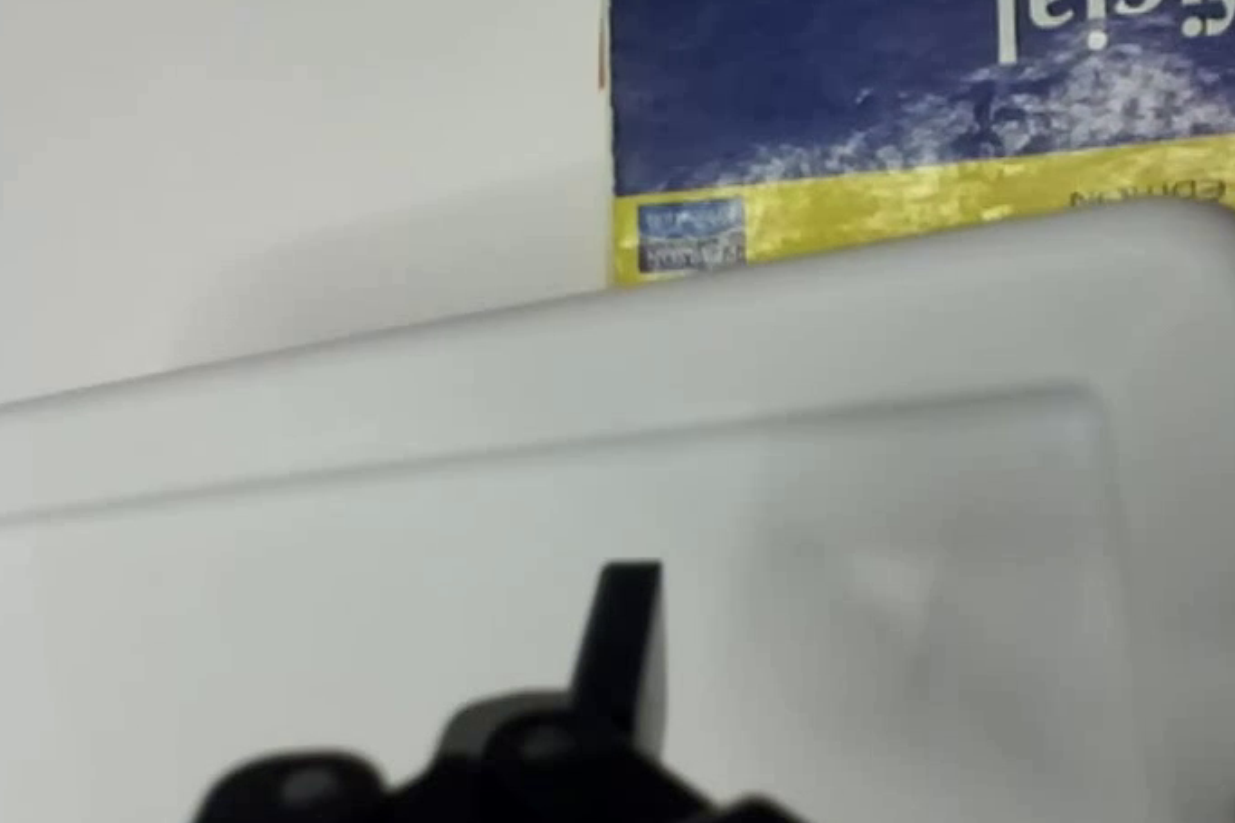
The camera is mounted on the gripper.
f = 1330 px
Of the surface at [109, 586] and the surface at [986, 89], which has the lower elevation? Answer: The surface at [986, 89] is lower.
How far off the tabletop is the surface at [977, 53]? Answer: Its height is 42 mm.
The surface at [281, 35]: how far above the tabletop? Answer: It's 0 mm up.
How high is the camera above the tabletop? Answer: It's 287 mm up.
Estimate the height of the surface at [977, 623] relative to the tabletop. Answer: It's 117 mm up.
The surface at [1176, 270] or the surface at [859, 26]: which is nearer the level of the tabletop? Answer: The surface at [859, 26] is lower.
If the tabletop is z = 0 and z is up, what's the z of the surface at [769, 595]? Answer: It's 118 mm up.
